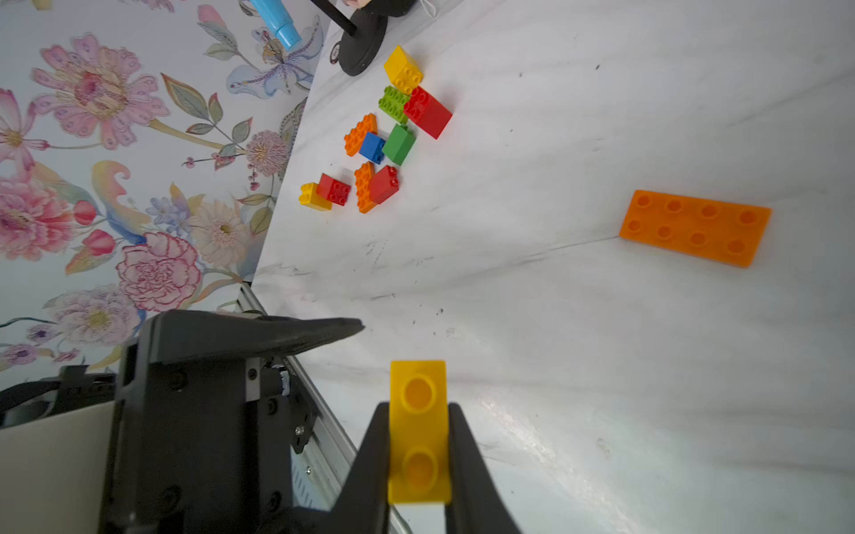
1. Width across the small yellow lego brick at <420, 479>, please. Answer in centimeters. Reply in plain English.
The width of the small yellow lego brick at <420, 479> is 1.6 centimeters.
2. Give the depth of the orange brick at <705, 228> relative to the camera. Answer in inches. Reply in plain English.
From the viewpoint of this photo, the orange brick at <705, 228> is 7.0 inches away.
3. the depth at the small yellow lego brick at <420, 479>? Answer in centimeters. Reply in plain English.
In camera coordinates, the small yellow lego brick at <420, 479> has a depth of 7.5 centimeters.
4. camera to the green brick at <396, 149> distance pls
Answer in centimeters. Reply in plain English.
The green brick at <396, 149> has a depth from the camera of 37.1 centimeters.
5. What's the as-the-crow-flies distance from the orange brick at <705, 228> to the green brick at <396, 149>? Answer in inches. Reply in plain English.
Measured point to point, the orange brick at <705, 228> and the green brick at <396, 149> are 11.7 inches apart.
